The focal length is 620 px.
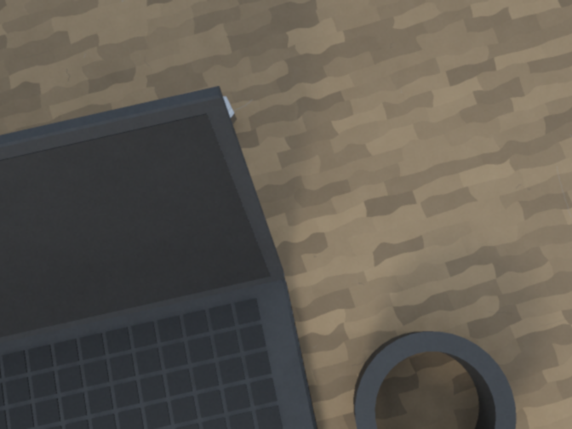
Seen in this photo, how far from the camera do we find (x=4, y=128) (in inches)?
19.71

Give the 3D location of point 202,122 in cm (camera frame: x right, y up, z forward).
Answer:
(-4.1, 4.5, 30.3)

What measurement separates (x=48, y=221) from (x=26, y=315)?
0.113 metres

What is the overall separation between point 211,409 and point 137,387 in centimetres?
5.5

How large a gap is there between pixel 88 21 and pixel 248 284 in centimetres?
25.6

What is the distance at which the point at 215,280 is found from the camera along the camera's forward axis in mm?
432

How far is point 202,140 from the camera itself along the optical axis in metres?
0.313

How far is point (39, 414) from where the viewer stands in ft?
1.456

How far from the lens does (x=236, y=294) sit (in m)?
0.449

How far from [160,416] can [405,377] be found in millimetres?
175

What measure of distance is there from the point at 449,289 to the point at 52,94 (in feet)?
1.133

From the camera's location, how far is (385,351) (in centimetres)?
39.7

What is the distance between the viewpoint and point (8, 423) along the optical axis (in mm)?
445

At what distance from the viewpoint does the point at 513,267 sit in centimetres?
44.7

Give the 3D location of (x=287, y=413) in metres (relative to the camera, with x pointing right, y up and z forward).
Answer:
(0.001, -0.138, 0.430)

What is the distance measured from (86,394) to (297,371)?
150 mm

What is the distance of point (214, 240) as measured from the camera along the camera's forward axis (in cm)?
39.0

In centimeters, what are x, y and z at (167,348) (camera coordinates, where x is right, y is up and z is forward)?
(-8.4, -9.5, 44.5)
